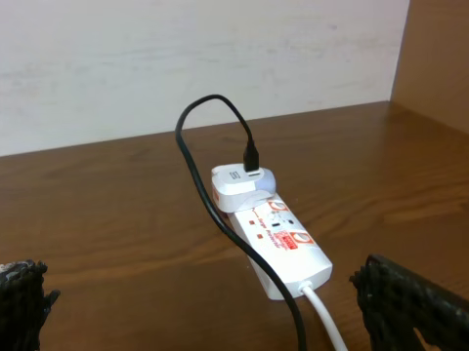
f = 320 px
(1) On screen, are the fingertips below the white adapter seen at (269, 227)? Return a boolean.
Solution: True
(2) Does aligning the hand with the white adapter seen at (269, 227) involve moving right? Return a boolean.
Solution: True
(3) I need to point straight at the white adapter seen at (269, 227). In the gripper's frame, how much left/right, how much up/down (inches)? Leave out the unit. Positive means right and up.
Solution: [3.0, -4.5]
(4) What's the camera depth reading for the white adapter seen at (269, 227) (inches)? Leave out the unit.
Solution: 12.8
